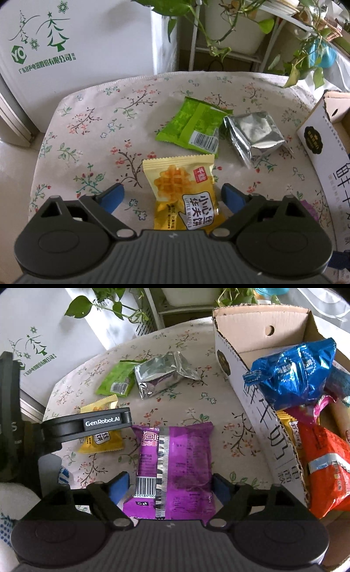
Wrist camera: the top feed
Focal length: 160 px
The flowered tablecloth near (87, 122) lies at a distance from the silver pouch near (254, 135) of about 217 mm.
The yellow waffle packet near (182, 192) lies at a distance from the white appliance near (76, 44) of about 288 mm.
The point at (175, 48) lies at a distance from the point at (300, 197) of about 470 mm.
The green packet near (192, 124) lies at a distance from the point at (277, 146) of about 104 mm.
The point at (147, 94) lies at a distance from the point at (140, 49) of about 78 mm.
The point at (65, 158) lies at a distance from the point at (67, 38) of about 212 mm.
